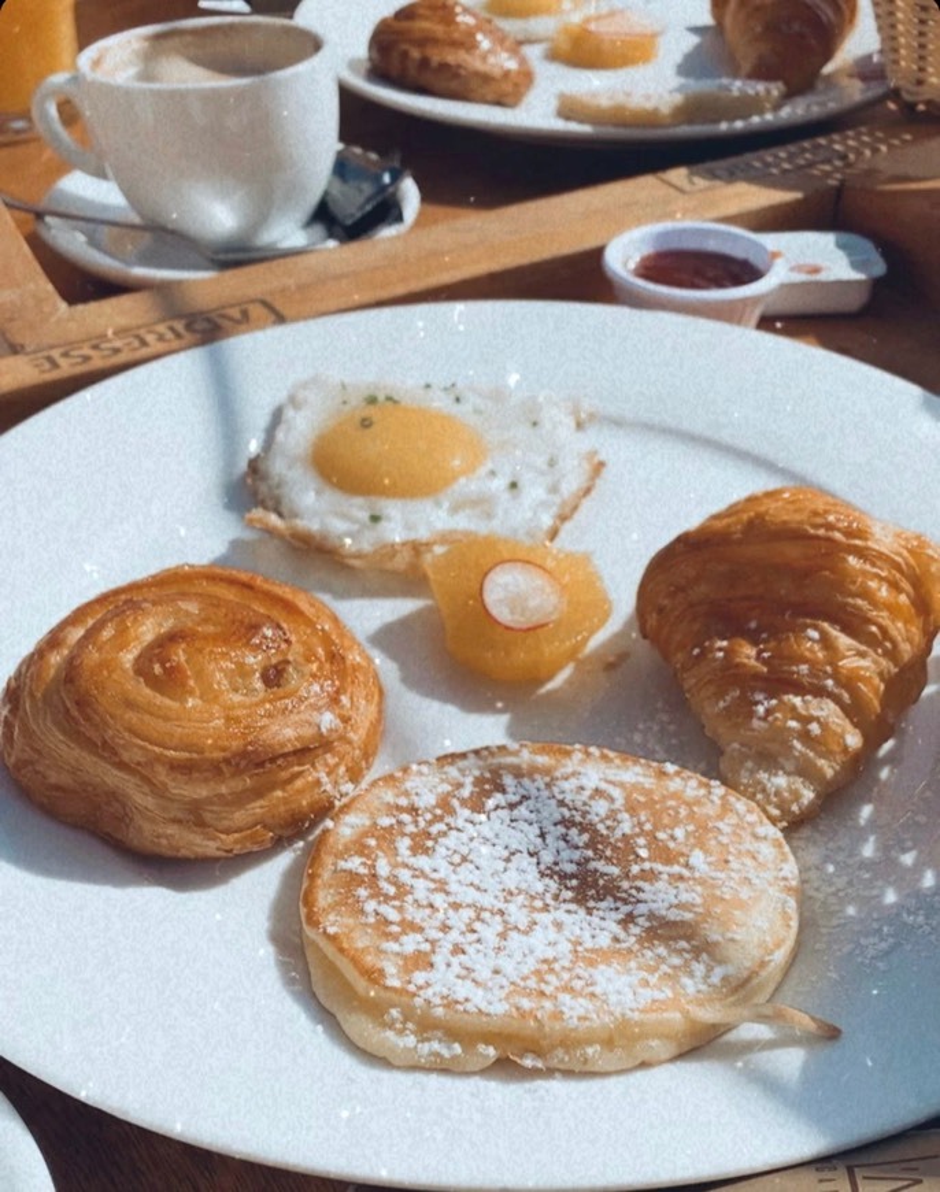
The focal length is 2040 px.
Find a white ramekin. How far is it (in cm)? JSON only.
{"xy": [694, 299], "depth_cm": 63.0}
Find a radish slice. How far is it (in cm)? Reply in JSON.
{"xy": [521, 595], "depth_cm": 53.5}
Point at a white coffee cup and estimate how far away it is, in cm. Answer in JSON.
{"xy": [206, 123], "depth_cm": 65.3}
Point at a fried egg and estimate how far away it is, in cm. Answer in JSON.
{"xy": [418, 469], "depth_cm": 57.7}
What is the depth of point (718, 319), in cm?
63.4
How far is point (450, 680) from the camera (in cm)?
53.3
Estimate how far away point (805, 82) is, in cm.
78.4
